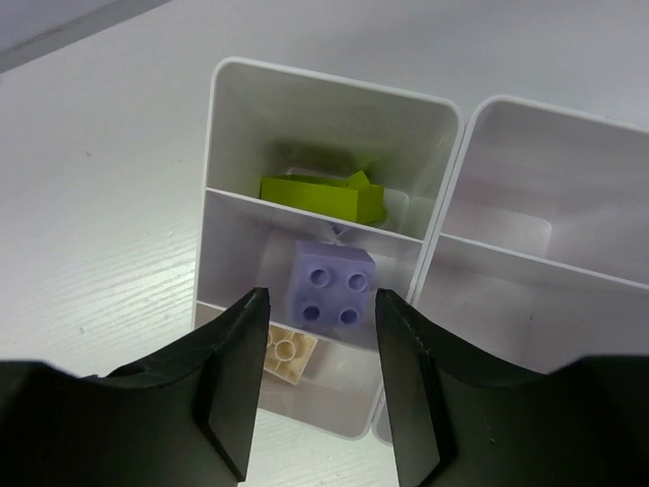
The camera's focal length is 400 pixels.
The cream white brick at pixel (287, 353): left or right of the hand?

left

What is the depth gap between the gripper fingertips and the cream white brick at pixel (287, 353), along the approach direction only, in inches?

1.1

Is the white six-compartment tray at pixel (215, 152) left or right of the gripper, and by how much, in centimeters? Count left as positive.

4.4

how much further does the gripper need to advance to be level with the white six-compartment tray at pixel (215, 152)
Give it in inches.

2.1

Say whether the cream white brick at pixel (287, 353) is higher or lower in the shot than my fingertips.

lower

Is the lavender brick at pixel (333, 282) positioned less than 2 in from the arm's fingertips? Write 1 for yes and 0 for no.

1

